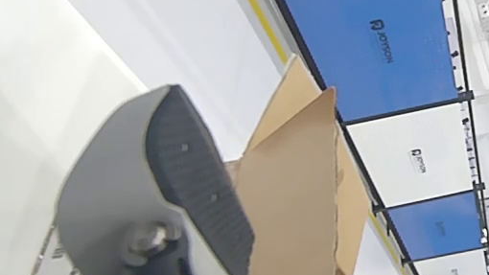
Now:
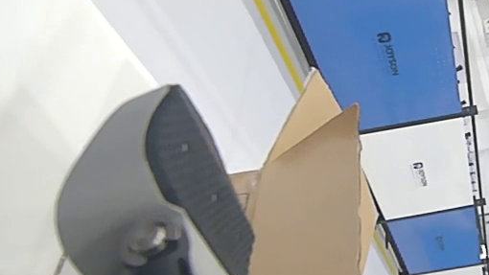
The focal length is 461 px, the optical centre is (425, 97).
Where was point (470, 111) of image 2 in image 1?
[466, 97]
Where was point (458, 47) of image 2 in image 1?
[453, 33]
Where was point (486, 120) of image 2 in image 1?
[483, 105]
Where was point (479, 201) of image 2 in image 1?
[479, 186]
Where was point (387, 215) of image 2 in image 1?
[387, 202]
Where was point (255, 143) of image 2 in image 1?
[251, 135]
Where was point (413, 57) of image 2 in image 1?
[407, 44]
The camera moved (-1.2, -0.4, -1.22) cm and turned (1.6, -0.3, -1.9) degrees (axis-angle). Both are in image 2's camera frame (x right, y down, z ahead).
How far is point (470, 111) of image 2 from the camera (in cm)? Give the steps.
Same point in image 1: (466, 97)
Lens distortion: small
With the camera's turn undone = (466, 97) rotated by (-1.6, 0.3, 1.9) degrees = (468, 111)
Disparity in x = 468 - 470 = -2 px, too small to triangulate
Depth by eye ~ 337.0 cm
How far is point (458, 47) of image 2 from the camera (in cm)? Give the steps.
Same point in image 1: (453, 33)
Lens distortion: small
With the camera's turn undone = (453, 33) rotated by (-1.6, 0.3, 1.9) degrees = (457, 47)
Disparity in x = 457 - 458 = -1 px, too small to triangulate
Depth by eye ~ 303.0 cm
